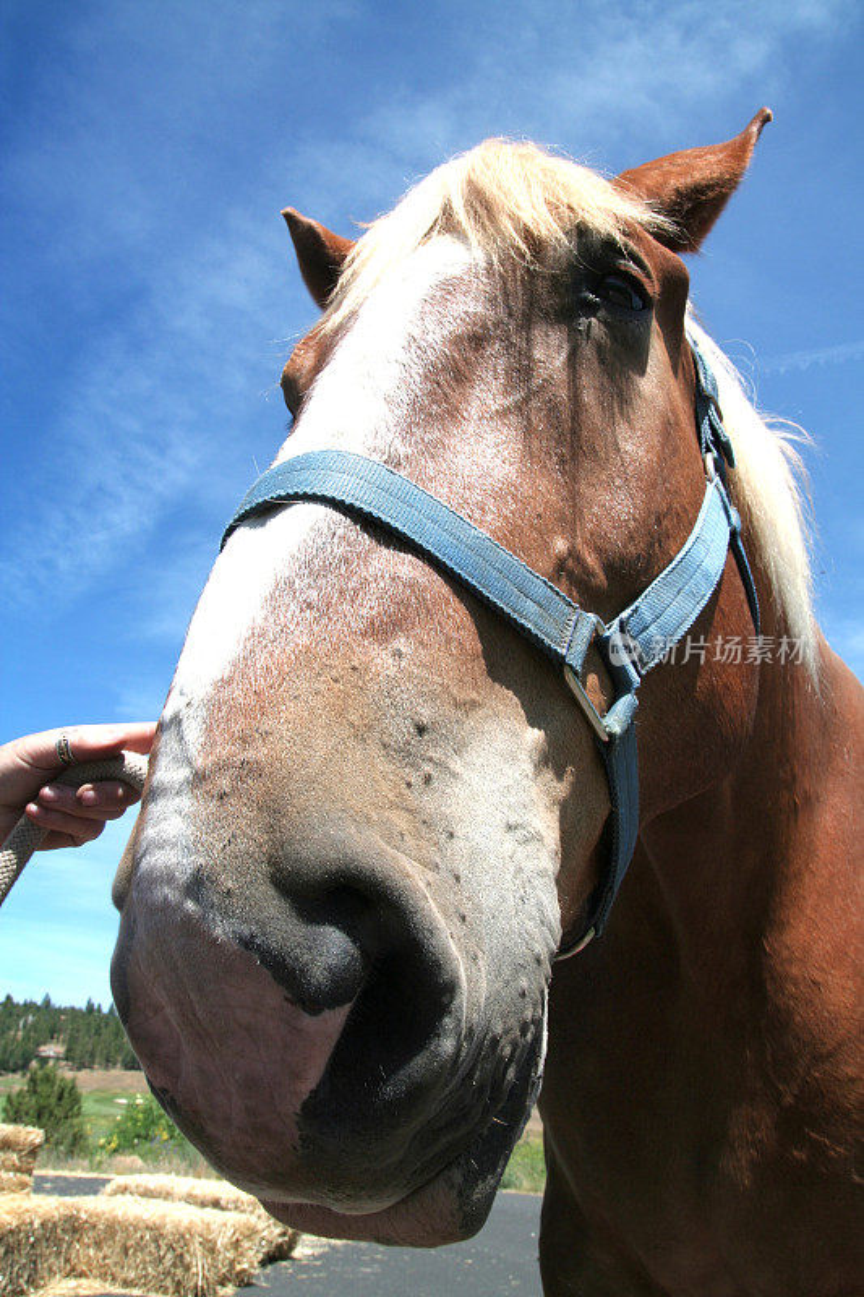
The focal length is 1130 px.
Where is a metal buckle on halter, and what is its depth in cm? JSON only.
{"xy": [582, 693], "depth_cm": 59.7}
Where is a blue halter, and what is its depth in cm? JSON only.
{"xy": [543, 600], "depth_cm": 58.8}
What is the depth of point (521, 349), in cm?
65.3
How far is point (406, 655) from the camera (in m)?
0.523
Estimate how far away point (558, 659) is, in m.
0.589
